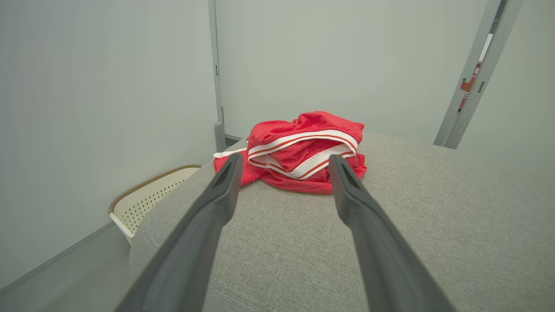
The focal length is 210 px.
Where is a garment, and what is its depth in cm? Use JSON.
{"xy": [303, 151], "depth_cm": 30.9}
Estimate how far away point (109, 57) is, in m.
0.47
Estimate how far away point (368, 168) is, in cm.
37.8
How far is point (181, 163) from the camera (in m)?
0.74
